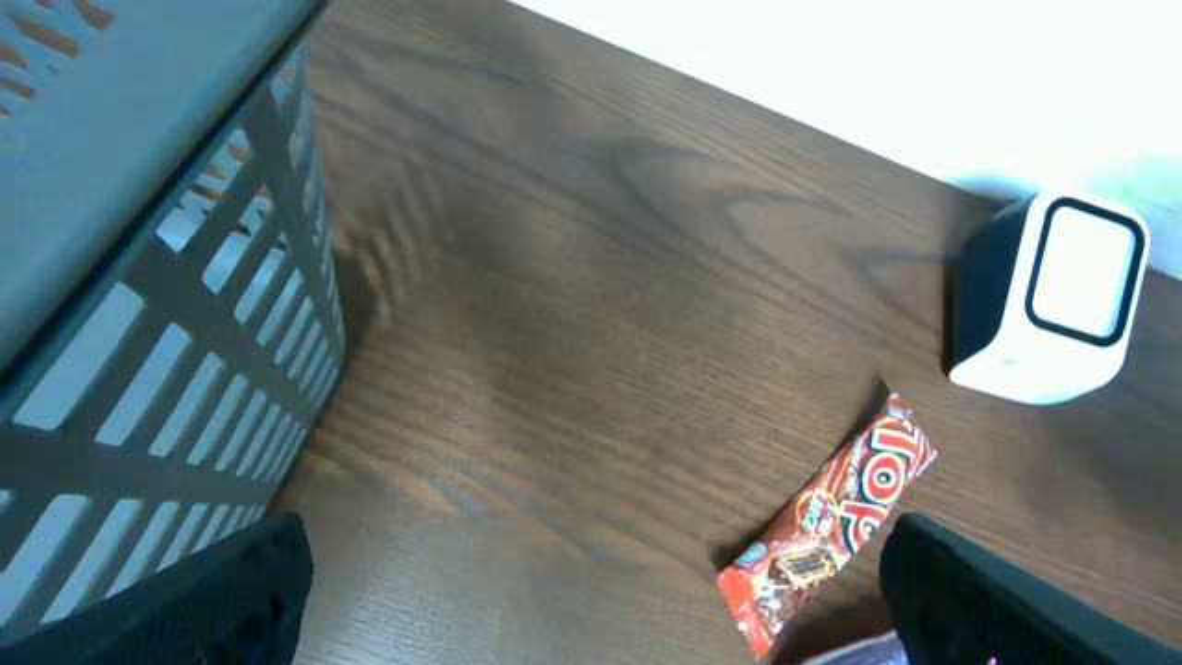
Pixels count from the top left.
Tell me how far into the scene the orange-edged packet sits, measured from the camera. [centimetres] 34.6
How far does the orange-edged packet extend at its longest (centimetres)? 16.0
